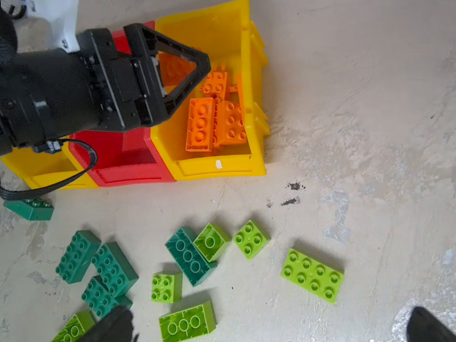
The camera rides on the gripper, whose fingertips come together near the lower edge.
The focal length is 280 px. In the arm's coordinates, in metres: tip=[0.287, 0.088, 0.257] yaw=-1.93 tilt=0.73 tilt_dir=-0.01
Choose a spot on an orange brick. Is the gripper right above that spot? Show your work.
Orange brick: at (231, 134)
Where the gripper would land: (329, 261)
Offset right in the image ≈ -0.106 m
Offset up in the image ≈ 0.140 m
Image right, in the arm's axes = (cos(yaw), sin(yaw)) = (cos(-1.93), sin(-1.93)) = (-0.352, -0.936)
Image up, in the arm's axes = (-sin(yaw), cos(yaw)) = (0.936, -0.352)
Move = offset right × image right + offset up × image up = -0.106 × (-0.352, -0.936) + 0.140 × (0.936, -0.352) = (0.168, 0.050) m
Target = tip + move = (0.287, 0.088) + (0.168, 0.050) = (0.455, 0.138) m
Distance to move = √(0.168² + 0.050²) = 0.175 m
Lined up (within 0.02 m)? 0.175 ≥ 0.02, so no
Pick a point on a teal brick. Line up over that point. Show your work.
Teal brick: at (84, 243)
Where the gripper would land: (329, 261)
Offset right in the image ≈ -0.334 m
Offset up in the image ≈ 0.019 m
Image right, in the arm's axes = (cos(yaw), sin(yaw)) = (cos(-1.93), sin(-1.93)) = (-0.352, -0.936)
Image up, in the arm's axes = (-sin(yaw), cos(yaw)) = (0.936, -0.352)
Move = offset right × image right + offset up × image up = -0.334 × (-0.352, -0.936) + 0.019 × (0.936, -0.352) = (0.135, 0.306) m
Target = tip + move = (0.287, 0.088) + (0.135, 0.306) = (0.422, 0.394) m
Distance to move = √(0.135² + 0.306²) = 0.334 m
Lined up before moving (within 0.02 m)? 0.334 ≥ 0.02, so no
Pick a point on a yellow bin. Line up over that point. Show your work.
Yellow bin: at (217, 29)
Where the gripper would land: (329, 261)
Offset right in the image ≈ -0.114 m
Offset up in the image ≈ 0.259 m
Image right, in the arm's axes = (cos(yaw), sin(yaw)) = (cos(-1.93), sin(-1.93)) = (-0.352, -0.936)
Image up, in the arm's axes = (-sin(yaw), cos(yaw)) = (0.936, -0.352)
Move = offset right × image right + offset up × image up = -0.114 × (-0.352, -0.936) + 0.259 × (0.936, -0.352) = (0.283, 0.016) m
Target = tip + move = (0.287, 0.088) + (0.283, 0.016) = (0.570, 0.104) m
Distance to move = √(0.283² + 0.016²) = 0.283 m
Lined up before moving (within 0.02 m)? 0.283 ≥ 0.02, so no
